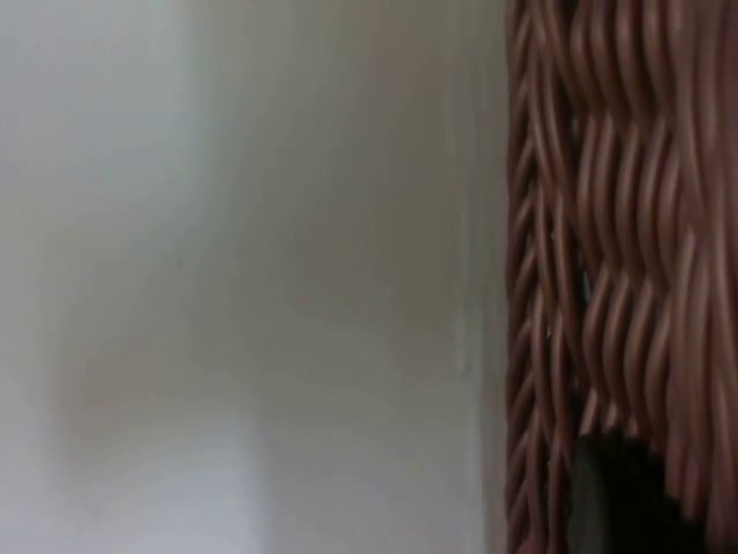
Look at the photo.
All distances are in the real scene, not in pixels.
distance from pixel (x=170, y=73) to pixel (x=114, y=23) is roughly 0.010 m
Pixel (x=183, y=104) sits 0.114 m from the camera.
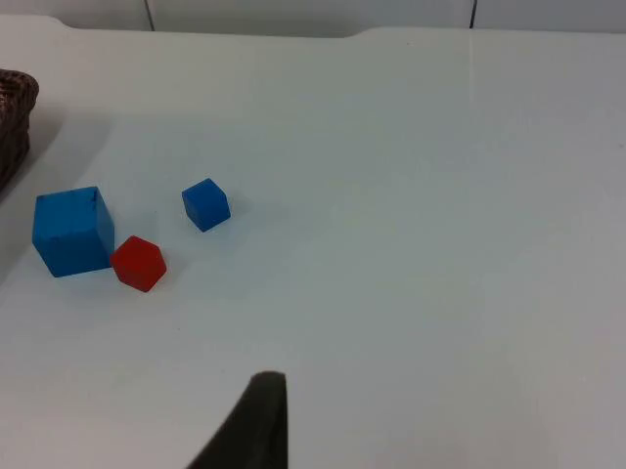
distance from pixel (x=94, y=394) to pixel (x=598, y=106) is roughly 0.544 m
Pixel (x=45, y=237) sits 0.462 m from the camera.
